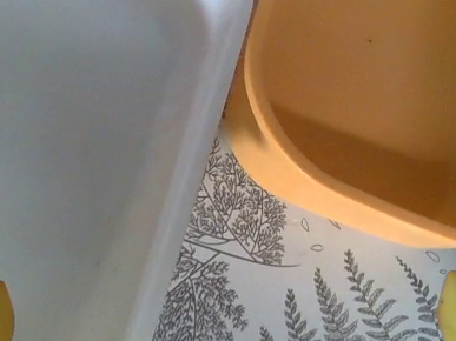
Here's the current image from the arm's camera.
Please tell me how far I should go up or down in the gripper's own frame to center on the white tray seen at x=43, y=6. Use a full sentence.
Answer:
The up/down move of the end effector in its own frame that lines it up with the white tray seen at x=43, y=6 is 3.0 centimetres up.
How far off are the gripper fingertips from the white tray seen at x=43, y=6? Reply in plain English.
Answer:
Straight-line range from the fingertips to the white tray: 18.0 centimetres.
